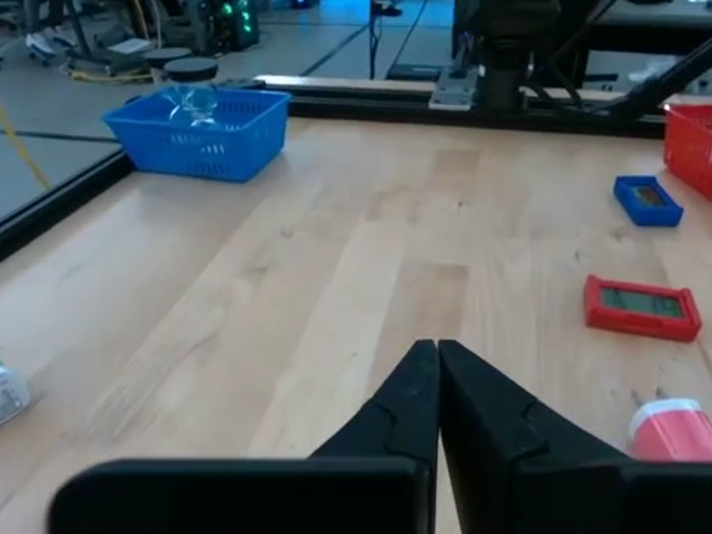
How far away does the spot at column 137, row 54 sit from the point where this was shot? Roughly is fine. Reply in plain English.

The camera is separated from the spot at column 137, row 54 by 377 cm.

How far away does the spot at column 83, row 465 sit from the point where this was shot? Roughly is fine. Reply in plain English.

The camera is separated from the spot at column 83, row 465 by 23 cm.

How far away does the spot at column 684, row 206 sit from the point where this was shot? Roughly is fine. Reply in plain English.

The camera is separated from the spot at column 684, row 206 by 40 cm.

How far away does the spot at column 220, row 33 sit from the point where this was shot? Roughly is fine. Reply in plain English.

The camera is separated from the spot at column 220, row 33 by 426 cm.

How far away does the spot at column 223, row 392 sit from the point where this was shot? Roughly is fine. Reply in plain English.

The camera is separated from the spot at column 223, row 392 by 27 cm.

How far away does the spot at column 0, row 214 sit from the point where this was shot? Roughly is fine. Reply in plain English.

The camera is separated from the spot at column 0, row 214 by 218 cm.

